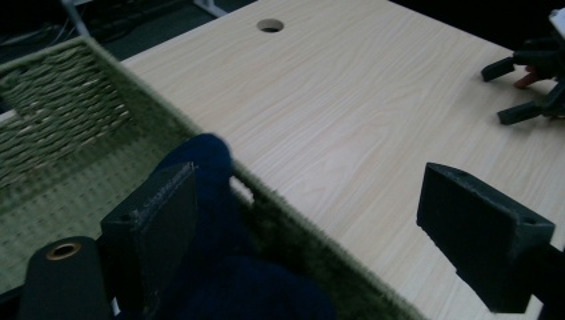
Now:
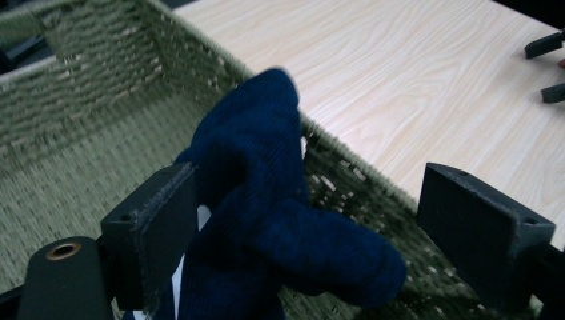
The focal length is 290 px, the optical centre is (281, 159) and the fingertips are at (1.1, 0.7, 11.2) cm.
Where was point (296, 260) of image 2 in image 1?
out of view
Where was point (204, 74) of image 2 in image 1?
[160, 123]
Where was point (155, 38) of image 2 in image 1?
[116, 87]
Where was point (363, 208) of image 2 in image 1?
[308, 255]
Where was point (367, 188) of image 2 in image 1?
[306, 239]
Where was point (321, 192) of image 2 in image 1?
[274, 237]
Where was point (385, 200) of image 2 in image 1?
[321, 252]
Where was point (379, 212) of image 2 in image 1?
[320, 260]
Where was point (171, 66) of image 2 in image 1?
[135, 112]
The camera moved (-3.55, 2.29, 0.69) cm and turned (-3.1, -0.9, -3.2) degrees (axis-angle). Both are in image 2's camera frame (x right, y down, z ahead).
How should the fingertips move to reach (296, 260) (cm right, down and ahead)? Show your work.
Same point in image 1: out of view, so can't triangulate
Depth by eye ≈ 13.1 cm
Right of the camera = (x − centre x) × depth / focal length = (296 − 281) × 13.1 / 290 = 0.7 cm
Down from the camera = (y − centre y) × depth / focal length = (260 − 159) × 13.1 / 290 = 4.6 cm
Offset = (right, down, depth) − fingertips = (0.7, 4.6, 13.1) − (1.1, 0.7, 11.2) = (-0.4, 3.9, 1.9) cm
If I closed now, would that point be between the fingertips? no
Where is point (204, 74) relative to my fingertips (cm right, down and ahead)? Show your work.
Same point in image 1: (160, 123)
Lens distortion: small
Corrected for the turn = (160, 123) rotated by (3.1, 0.9, 3.2) degrees = (167, 101)
Shift in x = 167 − 204 = -37 px
Pixels from centre = 167 − 281 = -114 px
Depth = (focal length × move right − pixels from centre × move ahead) / shift = (290 × (-3.55) − (-114) × 0.69) / (-37) = (-1029.5 − (-78.66)) / (-37) = -950.84 / (-37) = 25.7 cm
Right of the camera = (x − centre x) × depth / focal length = (204 − 281) × 25.7 / 290 = -6.8 cm
Down from the camera = (y − centre y) × depth / focal length = (74 − 159) × 25.7 / 290 = -7.5 cm
Offset = (right, down, depth) − fingertips = (-6.8, -7.5, 25.7) − (1.1, 0.7, 11.2) = (-7.9, -8.2, 14.5) cm
If I closed now, would that point be between the fingertips? no
